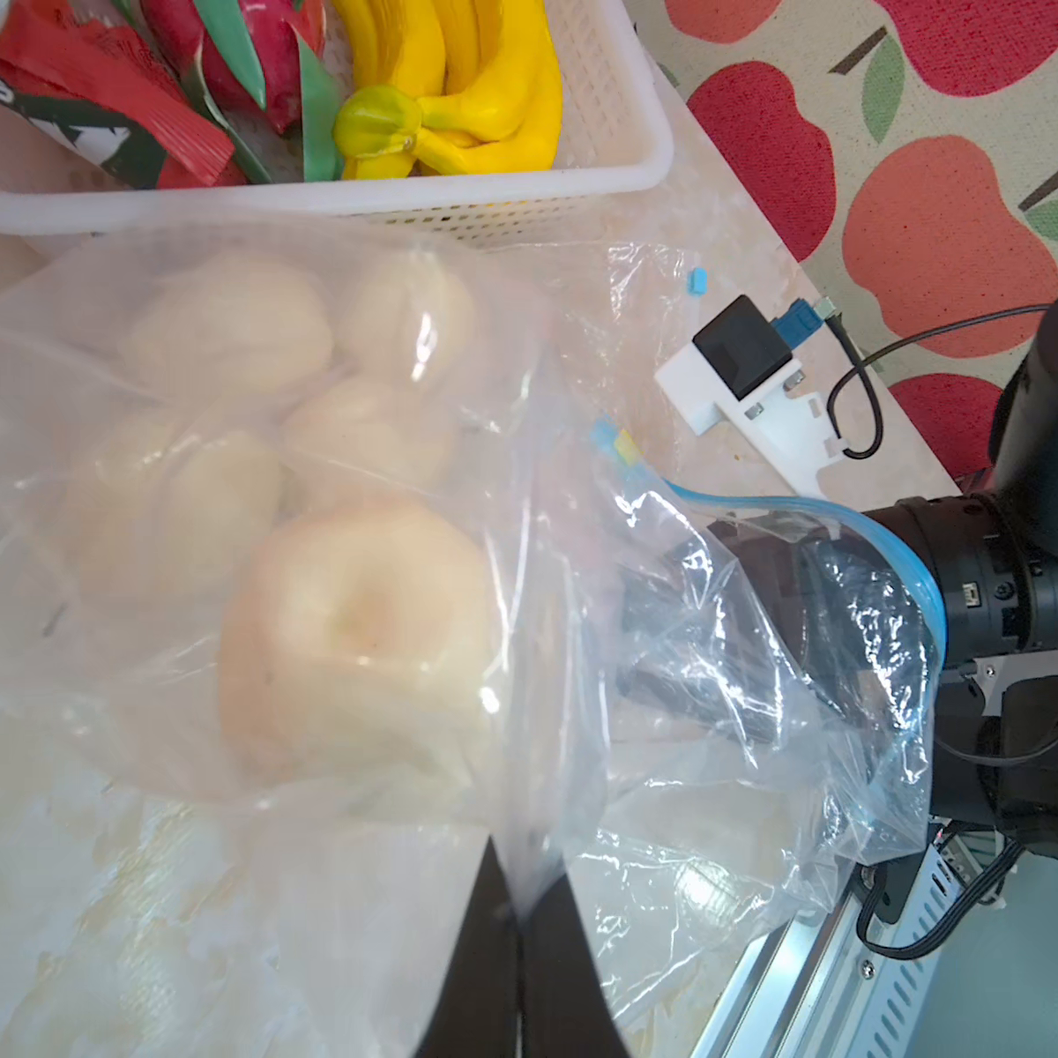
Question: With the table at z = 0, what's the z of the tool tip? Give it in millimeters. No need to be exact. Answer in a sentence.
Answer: I'd estimate 220 mm.

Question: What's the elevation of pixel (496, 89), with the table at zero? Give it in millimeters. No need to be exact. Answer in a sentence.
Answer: It's 95 mm up.

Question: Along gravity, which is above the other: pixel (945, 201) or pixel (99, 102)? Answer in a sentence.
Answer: Pixel (99, 102) is higher.

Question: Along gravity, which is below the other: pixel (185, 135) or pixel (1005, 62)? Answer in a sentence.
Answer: Pixel (185, 135) is lower.

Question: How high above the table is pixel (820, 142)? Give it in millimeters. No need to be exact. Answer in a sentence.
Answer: It's 37 mm up.

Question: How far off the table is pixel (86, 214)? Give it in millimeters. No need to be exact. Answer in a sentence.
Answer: It's 103 mm up.

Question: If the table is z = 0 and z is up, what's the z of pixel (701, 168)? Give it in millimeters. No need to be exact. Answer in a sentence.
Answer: Its height is 0 mm.

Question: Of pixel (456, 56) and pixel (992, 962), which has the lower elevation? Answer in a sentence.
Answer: It's pixel (992, 962).

